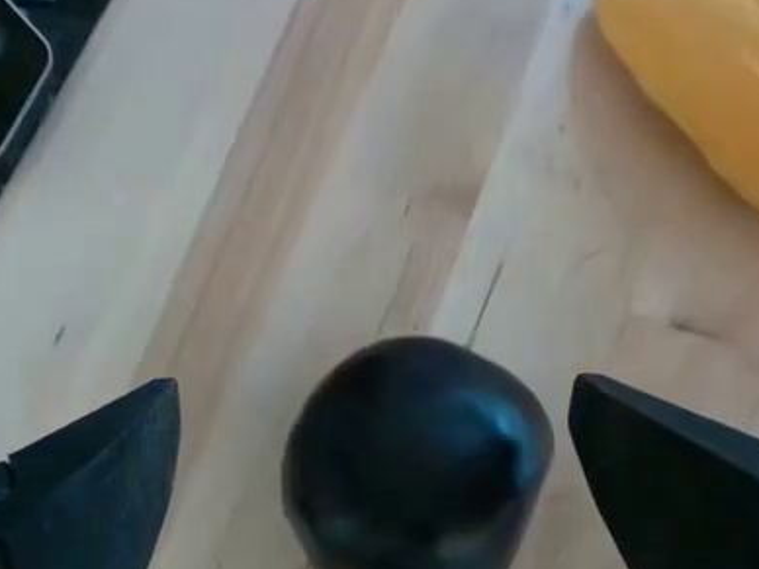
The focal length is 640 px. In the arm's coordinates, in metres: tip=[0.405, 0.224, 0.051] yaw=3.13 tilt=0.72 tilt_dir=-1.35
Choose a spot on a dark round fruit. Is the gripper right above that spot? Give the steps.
Dark round fruit: pixel (417, 474)
Going straight down, the gripper lands at: (396, 419)
Error right in the image ≈ 0.003 m
Error up in the image ≈ -0.010 m
Image right, in the arm's axes = (cos(yaw), sin(yaw)) = (cos(3.13), sin(3.13)) = (-1.000, 0.012)
Image up, in the arm's axes = (-sin(yaw), cos(yaw)) = (-0.012, -1.000)
Move = error right * image right + error up * image up = 0.003 * (-1.000, 0.012) + (-0.010) * (-0.012, -1.000) = (-0.003, 0.010) m
Goal = tip + move = (0.405, 0.224) + (-0.003, 0.010) = (0.402, 0.234) m
Length of the move = sqrt((-0.003)^2 + 0.010^2) = 0.010 m
Lined up (within 0.02 m)? 0.010 < 0.02, so yes
